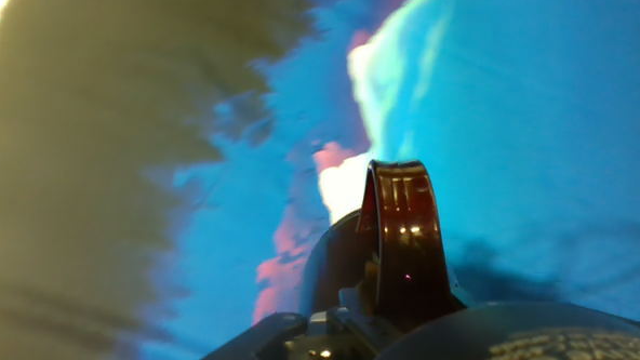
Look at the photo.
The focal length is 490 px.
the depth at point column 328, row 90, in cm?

56.1

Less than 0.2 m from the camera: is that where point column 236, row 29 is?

nope

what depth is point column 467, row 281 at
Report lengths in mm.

551

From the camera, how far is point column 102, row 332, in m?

0.472

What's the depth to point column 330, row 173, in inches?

21.3

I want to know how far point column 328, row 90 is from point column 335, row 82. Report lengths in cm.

1.3

